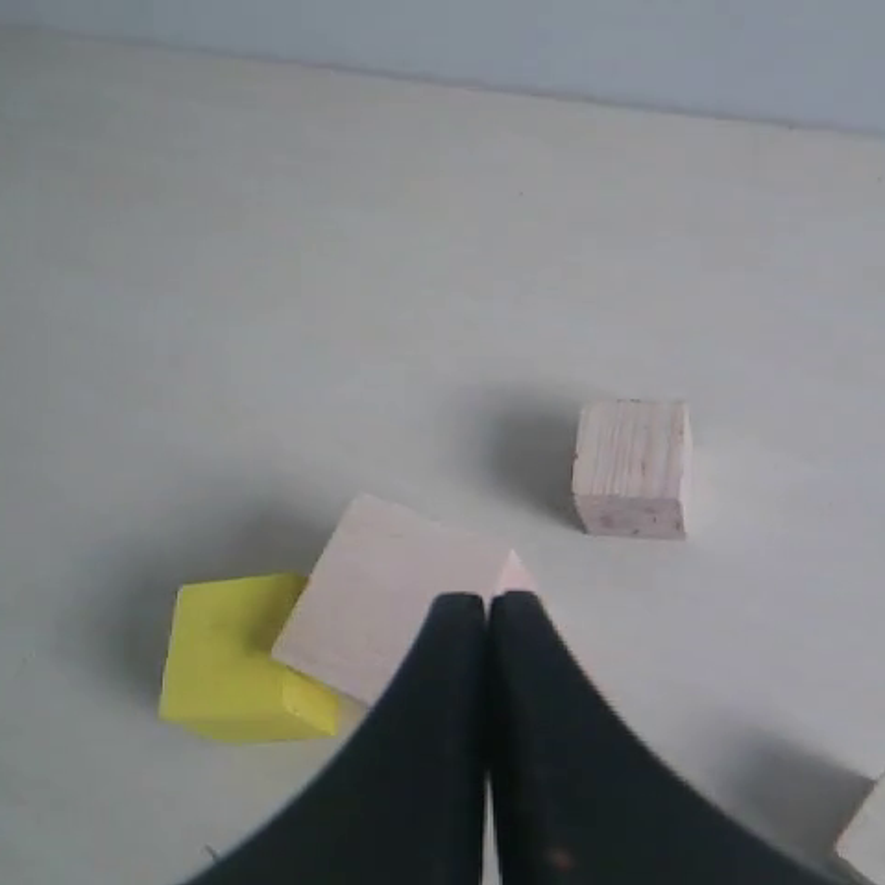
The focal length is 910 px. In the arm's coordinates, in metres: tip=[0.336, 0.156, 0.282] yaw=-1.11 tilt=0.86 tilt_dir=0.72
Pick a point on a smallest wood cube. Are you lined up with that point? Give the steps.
Smallest wood cube: pixel (632, 457)
Where the gripper would land if it went straight down: (673, 806)
Error right in the image ≈ -0.001 m
Error up in the image ≈ 0.144 m
Image right, in the arm's axes = (cos(yaw), sin(yaw)) = (cos(-1.11), sin(-1.11)) = (0.445, -0.896)
Image up, in the arm's axes = (-sin(yaw), cos(yaw)) = (0.896, 0.445)
Move = error right × image right + error up × image up = -0.001 × (0.445, -0.896) + 0.144 × (0.896, 0.445) = (0.129, 0.065) m
Target = tip + move = (0.336, 0.156) + (0.129, 0.065) = (0.465, 0.221) m
Length of the move = √(0.129² + 0.065²) = 0.144 m
Lined up (within 0.02 m)? 0.144 ≥ 0.02, so no
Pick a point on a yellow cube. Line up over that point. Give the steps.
Yellow cube: pixel (226, 691)
Where the gripper would land if it went straight down: (673, 806)
Error right in the image ≈ -0.184 m
Error up in the image ≈ 0.045 m
Image right, in the arm's axes = (cos(yaw), sin(yaw)) = (cos(-1.11), sin(-1.11)) = (0.445, -0.896)
Image up, in the arm's axes = (-sin(yaw), cos(yaw)) = (0.896, 0.445)
Move = error right × image right + error up × image up = -0.184 × (0.445, -0.896) + 0.045 × (0.896, 0.445) = (-0.042, 0.185) m
Target = tip + move = (0.336, 0.156) + (-0.042, 0.185) = (0.294, 0.341) m
Length of the move = √((-0.042)² + 0.185²) = 0.190 m
Lined up to begin with (within 0.02 m)? 0.190 ≥ 0.02, so no
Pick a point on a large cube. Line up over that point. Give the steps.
Large cube: pixel (377, 577)
Where the gripper would land if it went straight down: (673, 806)
Error right in the image ≈ -0.109 m
Error up in the image ≈ 0.086 m
Image right, in the arm's axes = (cos(yaw), sin(yaw)) = (cos(-1.11), sin(-1.11)) = (0.445, -0.896)
Image up, in the arm's axes = (-sin(yaw), cos(yaw)) = (0.896, 0.445)
Move = error right × image right + error up × image up = -0.109 × (0.445, -0.896) + 0.086 × (0.896, 0.445) = (0.029, 0.136) m
Target = tip + move = (0.336, 0.156) + (0.029, 0.136) = (0.365, 0.292) m
Length of the move = √(0.029² + 0.136²) = 0.139 m
Lined up to begin with (within 0.02 m)? 0.139 ≥ 0.02, so no
